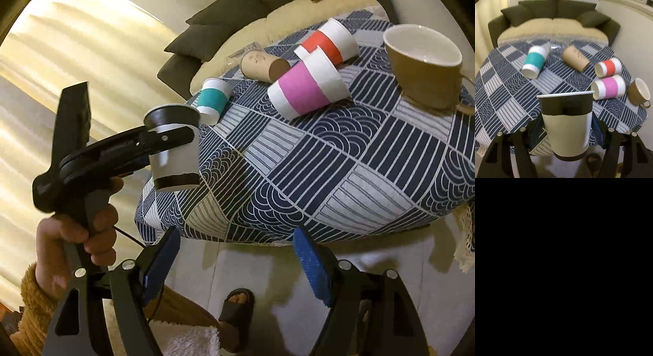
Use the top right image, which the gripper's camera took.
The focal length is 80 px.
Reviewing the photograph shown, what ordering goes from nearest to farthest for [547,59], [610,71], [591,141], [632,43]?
[591,141], [610,71], [547,59], [632,43]

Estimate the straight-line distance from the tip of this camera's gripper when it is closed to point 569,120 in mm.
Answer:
55

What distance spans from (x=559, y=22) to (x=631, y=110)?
0.98m

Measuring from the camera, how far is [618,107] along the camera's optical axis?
9.23 inches

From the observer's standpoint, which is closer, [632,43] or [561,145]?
[561,145]

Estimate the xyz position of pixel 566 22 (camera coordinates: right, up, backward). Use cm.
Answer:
(1.7, 72.8, -71.8)

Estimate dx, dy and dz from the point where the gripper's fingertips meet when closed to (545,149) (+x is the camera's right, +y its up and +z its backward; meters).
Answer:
(-0.051, -0.103, -0.028)

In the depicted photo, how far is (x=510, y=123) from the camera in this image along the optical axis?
17.7 centimetres

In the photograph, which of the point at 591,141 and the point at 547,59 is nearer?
the point at 591,141

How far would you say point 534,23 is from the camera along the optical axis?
2.104ft

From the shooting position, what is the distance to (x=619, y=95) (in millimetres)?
216

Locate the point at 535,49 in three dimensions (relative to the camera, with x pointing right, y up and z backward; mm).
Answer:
(-93, 124, -239)

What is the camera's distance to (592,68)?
319mm

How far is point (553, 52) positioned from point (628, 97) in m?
0.36

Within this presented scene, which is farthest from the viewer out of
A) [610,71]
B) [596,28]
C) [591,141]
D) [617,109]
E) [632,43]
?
[596,28]

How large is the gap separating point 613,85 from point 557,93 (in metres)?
0.16

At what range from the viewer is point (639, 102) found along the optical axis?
8.61 inches

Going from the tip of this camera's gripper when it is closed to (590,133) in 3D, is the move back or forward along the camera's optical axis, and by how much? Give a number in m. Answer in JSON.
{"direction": "forward", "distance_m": 0.056}

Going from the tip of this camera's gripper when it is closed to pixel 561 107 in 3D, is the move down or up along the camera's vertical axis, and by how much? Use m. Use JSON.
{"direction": "up", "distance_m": 0.022}

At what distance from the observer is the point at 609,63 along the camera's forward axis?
0.26 m

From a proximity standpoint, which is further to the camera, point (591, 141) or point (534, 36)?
point (534, 36)

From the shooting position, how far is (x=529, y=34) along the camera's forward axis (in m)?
0.58

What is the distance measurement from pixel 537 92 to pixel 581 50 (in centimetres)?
29.4

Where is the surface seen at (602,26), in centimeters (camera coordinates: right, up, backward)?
(41.9, 70.9, -69.3)

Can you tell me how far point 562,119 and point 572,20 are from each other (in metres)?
1.12

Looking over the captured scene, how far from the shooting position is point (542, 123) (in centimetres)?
9.8

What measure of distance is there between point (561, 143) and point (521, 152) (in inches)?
1.90
